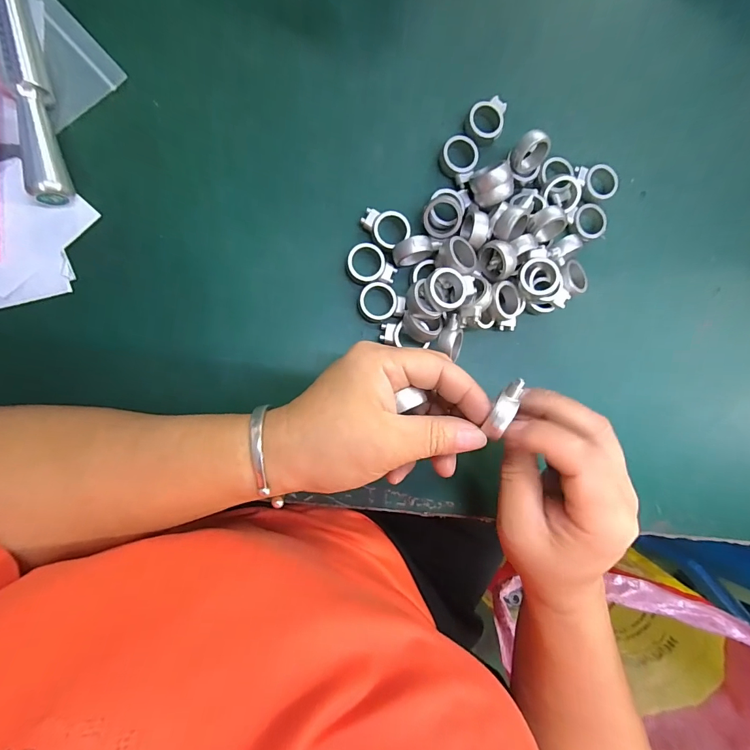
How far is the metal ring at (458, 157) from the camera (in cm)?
26.7
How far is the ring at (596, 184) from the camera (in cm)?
28.3
